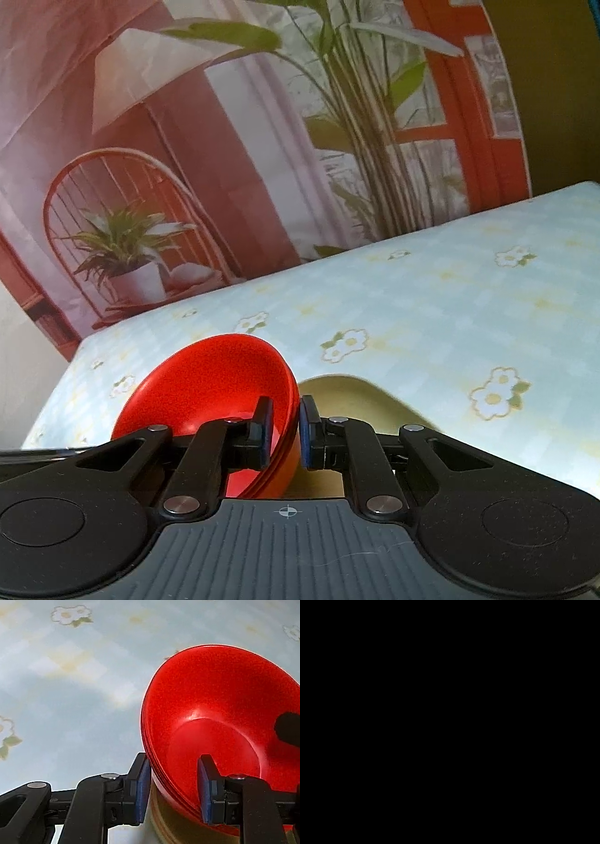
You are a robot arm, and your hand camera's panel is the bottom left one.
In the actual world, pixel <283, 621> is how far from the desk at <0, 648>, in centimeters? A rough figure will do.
39
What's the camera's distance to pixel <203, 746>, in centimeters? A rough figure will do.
20
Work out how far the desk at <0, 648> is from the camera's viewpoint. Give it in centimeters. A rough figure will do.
29
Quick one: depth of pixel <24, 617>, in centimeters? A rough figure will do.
33
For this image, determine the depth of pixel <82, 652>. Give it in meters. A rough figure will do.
0.32
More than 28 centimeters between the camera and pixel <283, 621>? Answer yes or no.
yes
